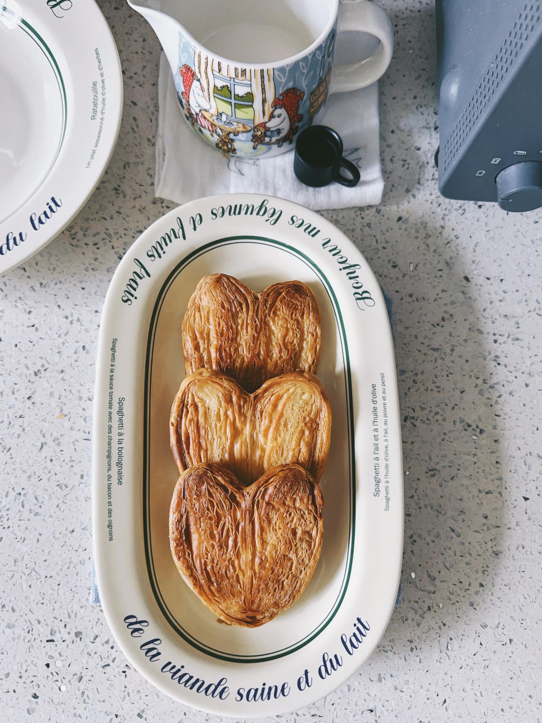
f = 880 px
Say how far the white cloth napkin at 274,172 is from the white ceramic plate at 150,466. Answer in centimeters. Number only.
20.5
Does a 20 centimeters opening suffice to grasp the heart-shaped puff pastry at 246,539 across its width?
yes
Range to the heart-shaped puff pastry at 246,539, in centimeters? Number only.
49.0
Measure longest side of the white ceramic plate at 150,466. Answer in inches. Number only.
11.7
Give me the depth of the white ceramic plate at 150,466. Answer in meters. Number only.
0.509
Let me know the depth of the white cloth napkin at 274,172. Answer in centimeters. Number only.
57.1
